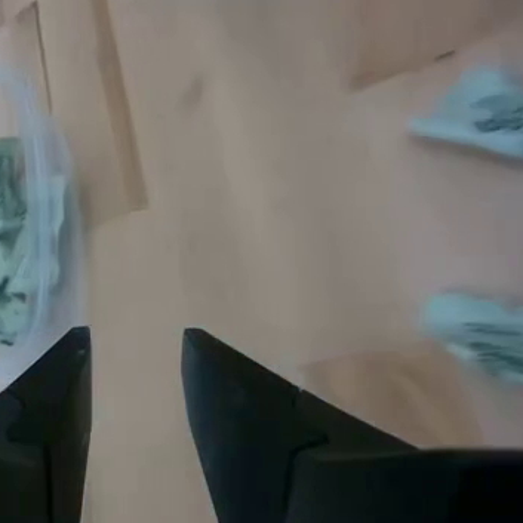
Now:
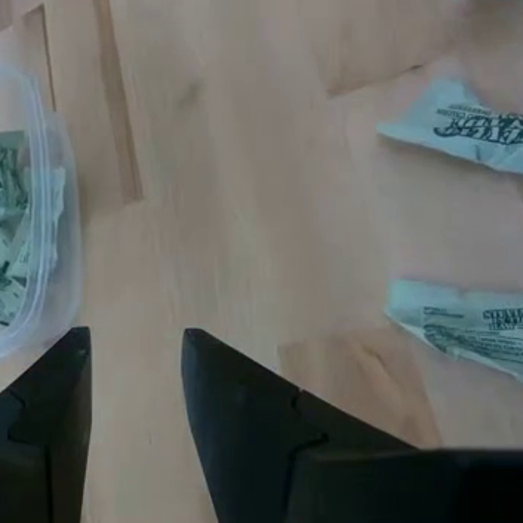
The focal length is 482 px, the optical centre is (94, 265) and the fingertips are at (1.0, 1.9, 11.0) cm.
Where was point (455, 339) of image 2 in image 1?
[505, 360]
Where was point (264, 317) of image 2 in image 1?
[283, 334]
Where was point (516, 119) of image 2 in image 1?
out of view
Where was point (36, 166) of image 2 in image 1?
[33, 176]
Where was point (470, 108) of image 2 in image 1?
[512, 100]
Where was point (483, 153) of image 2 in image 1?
out of view
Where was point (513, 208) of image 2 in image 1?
out of view
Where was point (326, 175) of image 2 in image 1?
[351, 177]
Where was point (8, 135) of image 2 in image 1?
[3, 143]
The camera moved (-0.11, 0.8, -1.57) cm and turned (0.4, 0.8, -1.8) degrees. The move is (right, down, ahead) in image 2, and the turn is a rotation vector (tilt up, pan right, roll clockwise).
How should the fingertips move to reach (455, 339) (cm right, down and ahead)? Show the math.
Same point in image 1: (505, 360)
Lens distortion: small
Corrected for the turn = (505, 360) rotated by (-0.4, -0.8, 1.8) degrees = (491, 375)
Parallax in x = 491 - 455 = 36 px
Pixels from centre = 491 - 94 = 397 px
Depth = (focal length · move right - pixels from centre · move ahead) / parallax = (482 · (-0.11) - 397 · (-1.57)) / 36 = (-53.02 - (-623.29)) / 36 = 570.27 / 36 = 15.8 cm
Right of the camera ≈ 12.0 cm
Down from the camera ≈ 2.5 cm
Offset = (right, down, depth) - fingertips = (12.0, 2.5, 15.8) - (1.0, 1.9, 11.0) = (11.0, 0.6, 4.8) cm
Between the fingers? no
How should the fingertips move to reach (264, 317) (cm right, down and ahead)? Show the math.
Same point in image 1: (283, 334)
Lens distortion: small
Corrected for the turn = (283, 334) rotated by (-0.4, -0.8, 1.8) degrees = (273, 343)
Parallax in y = 343 - 317 = 26 px
Pixels from centre = 343 - 265 = 78 px
Depth = (focal length · move down - pixels from centre · move ahead) / parallax = (482 · 0.8 - 78 · (-1.57)) / 26 = (385.6 - (-122.46)) / 26 = 508.06 / 26 = 19.5 cm
Right of the camera = (x - centre x) · depth / focal length = (264 - 94) · 19.5 / 482 = 6.9 cm
Down from the camera = (y - centre y) · depth / focal length = (317 - 265) · 19.5 / 482 = 2.1 cm
Offset = (right, down, depth) - fingertips = (6.9, 2.1, 19.5) - (1.0, 1.9, 11.0) = (5.9, 0.2, 8.5) cm
Between the fingers? no
